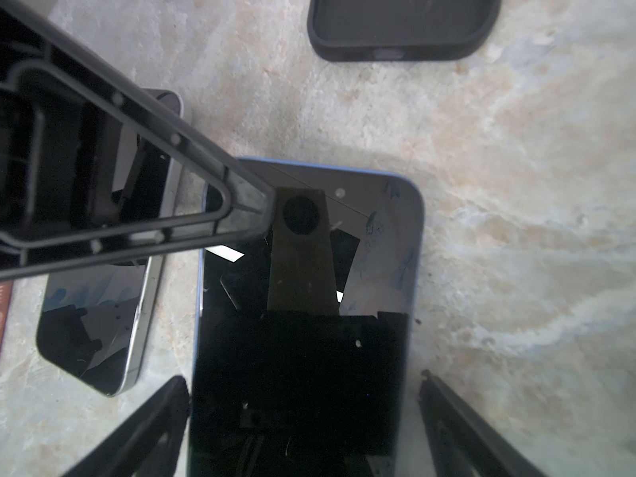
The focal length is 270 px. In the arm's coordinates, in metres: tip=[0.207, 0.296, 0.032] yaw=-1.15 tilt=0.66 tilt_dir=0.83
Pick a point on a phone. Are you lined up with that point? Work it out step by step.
Phone: at (297, 393)
Going straight down, the gripper lands at: (301, 392)
Gap right in the picture ~ -0.001 m
Gap up in the picture ~ 0.000 m
Picture right, in the arm's axes = (cos(yaw), sin(yaw)) = (cos(-1.15), sin(-1.15)) = (0.408, -0.913)
Picture up, in the arm's axes = (-sin(yaw), cos(yaw)) = (0.913, 0.408)
Move = gap right * picture right + gap up * picture up = -0.001 * (0.408, -0.913) + 0.000 * (0.913, 0.408) = (0.000, 0.001) m
Target = tip + move = (0.207, 0.296) + (0.000, 0.001) = (0.207, 0.297) m
Length of the move = sqrt(0.000**2 + 0.001**2) = 0.001 m
Lined up (within 0.02 m)? 0.001 < 0.02, so yes
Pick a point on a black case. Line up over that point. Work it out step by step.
Black case: at (357, 30)
Going straight down, the gripper lands at: (301, 392)
Gap right in the picture ~ 0.022 m
Gap up in the picture ~ 0.138 m
Picture right, in the arm's axes = (cos(yaw), sin(yaw)) = (cos(-1.15), sin(-1.15)) = (0.408, -0.913)
Picture up, in the arm's axes = (-sin(yaw), cos(yaw)) = (0.913, 0.408)
Move = gap right * picture right + gap up * picture up = 0.022 * (0.408, -0.913) + 0.138 * (0.913, 0.408) = (0.135, 0.036) m
Target = tip + move = (0.207, 0.296) + (0.135, 0.036) = (0.342, 0.332) m
Length of the move = sqrt(0.135**2 + 0.036**2) = 0.140 m
Lined up before moving (within 0.02 m)? 0.140 >= 0.02, so no
